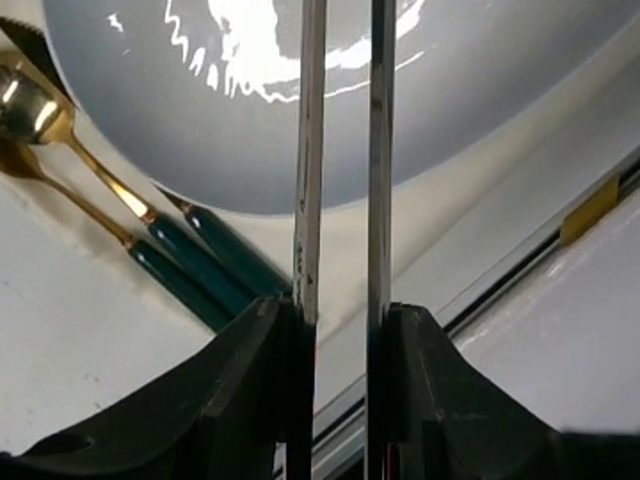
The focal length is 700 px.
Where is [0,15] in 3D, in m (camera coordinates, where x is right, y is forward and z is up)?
(-0.136, 0.306, 0.096)

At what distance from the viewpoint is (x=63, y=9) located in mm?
273

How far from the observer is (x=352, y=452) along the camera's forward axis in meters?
0.373

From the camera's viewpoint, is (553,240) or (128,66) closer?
(128,66)

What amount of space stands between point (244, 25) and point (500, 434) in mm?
241

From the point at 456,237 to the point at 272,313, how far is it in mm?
196

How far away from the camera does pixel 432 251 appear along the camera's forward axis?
0.322 meters

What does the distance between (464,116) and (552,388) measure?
152mm

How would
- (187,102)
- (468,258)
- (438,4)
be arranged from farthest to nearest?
(468,258) > (187,102) > (438,4)

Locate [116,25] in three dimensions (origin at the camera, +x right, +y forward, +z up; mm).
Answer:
(-80, 282, 85)

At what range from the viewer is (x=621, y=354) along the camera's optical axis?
32.7 cm

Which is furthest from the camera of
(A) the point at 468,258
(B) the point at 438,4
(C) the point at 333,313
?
(C) the point at 333,313

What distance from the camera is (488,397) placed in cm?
9.2

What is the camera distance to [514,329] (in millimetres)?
331

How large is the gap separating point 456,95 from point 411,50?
2.5cm

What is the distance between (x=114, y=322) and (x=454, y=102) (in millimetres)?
212

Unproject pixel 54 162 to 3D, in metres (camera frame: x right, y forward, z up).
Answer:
(-0.122, 0.330, 0.036)

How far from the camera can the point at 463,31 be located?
0.886 feet

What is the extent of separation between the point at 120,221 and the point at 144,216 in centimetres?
1.3

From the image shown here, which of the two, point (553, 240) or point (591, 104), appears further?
point (553, 240)

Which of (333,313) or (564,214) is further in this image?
(333,313)

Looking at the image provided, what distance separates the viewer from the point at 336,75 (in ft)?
0.947

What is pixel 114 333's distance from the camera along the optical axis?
1.235ft
